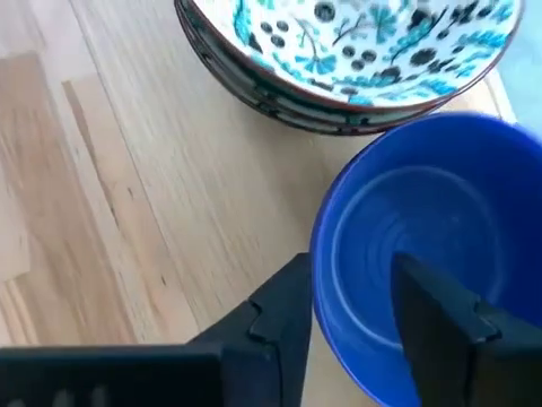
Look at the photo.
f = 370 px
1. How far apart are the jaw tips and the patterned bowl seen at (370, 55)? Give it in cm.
9.4 cm
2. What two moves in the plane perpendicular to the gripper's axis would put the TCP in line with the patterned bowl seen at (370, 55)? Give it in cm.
right: 1.1 cm / up: 6.0 cm
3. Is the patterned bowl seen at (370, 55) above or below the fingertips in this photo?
above
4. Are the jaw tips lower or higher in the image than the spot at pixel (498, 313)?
higher
